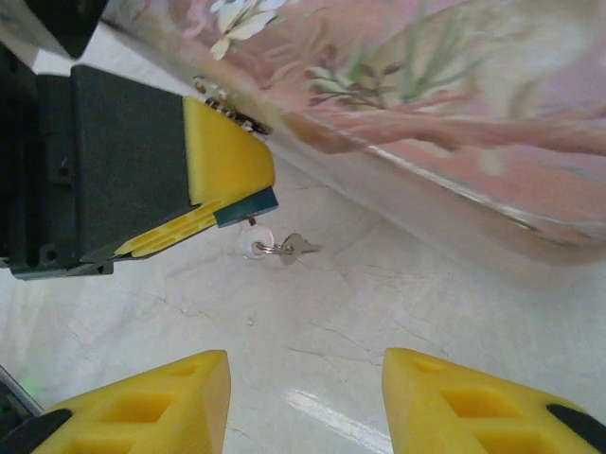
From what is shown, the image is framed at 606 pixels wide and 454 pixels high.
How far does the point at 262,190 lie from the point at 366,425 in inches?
5.38

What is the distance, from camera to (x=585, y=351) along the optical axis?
0.149 m

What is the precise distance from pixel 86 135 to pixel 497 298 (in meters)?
0.175

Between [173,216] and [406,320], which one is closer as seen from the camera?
[173,216]

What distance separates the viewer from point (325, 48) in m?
0.103

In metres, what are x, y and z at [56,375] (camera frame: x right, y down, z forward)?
(-0.238, 0.145, 0.362)

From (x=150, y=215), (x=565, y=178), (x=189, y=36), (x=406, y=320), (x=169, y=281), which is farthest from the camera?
(x=169, y=281)

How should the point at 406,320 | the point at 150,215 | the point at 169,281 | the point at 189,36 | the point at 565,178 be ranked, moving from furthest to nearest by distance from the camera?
the point at 169,281
the point at 406,320
the point at 189,36
the point at 150,215
the point at 565,178

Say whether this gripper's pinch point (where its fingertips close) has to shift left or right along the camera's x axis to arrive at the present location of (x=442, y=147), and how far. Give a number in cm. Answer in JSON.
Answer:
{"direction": "right", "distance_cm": 3.0}

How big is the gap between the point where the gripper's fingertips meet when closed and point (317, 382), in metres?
0.129

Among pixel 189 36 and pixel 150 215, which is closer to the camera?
pixel 150 215

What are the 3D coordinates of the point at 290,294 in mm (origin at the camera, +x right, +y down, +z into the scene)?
(-5, 41, 230)

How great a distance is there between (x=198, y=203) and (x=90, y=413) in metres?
0.063

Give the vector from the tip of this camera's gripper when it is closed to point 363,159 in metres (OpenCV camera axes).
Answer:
(0.015, -0.053, 0.004)

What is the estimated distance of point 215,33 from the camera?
12.7cm

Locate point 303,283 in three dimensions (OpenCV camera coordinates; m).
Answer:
(0.003, 0.033, 0.226)

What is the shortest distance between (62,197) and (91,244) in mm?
22

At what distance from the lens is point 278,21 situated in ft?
0.373

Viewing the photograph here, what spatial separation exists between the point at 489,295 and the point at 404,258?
0.142 feet

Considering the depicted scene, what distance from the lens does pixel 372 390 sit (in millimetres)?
193

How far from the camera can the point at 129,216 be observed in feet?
0.357

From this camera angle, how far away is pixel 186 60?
0.437 ft

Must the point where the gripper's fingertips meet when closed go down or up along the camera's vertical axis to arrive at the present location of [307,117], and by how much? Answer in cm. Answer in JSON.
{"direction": "up", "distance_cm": 6.5}

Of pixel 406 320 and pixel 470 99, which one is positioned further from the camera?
pixel 406 320

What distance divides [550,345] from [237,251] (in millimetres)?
185

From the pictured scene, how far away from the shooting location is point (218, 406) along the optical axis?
85mm

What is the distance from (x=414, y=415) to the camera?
69 mm
